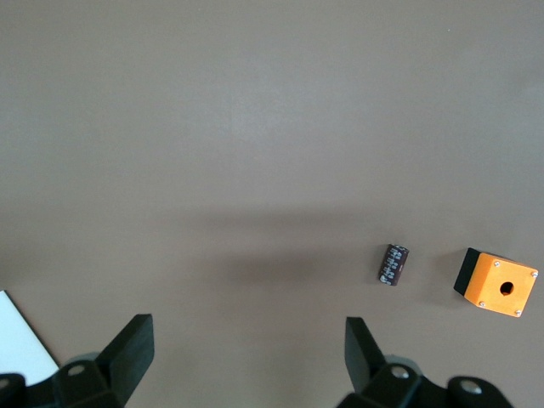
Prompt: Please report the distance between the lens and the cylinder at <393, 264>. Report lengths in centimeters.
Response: 51.6 centimeters

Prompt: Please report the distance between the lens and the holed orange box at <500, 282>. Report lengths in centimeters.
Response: 48.3 centimeters

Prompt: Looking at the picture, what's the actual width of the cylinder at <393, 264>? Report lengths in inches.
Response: 1.3 inches

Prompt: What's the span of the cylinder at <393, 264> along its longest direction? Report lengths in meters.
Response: 0.063 meters

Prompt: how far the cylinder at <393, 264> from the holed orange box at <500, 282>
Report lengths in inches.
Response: 6.0 inches

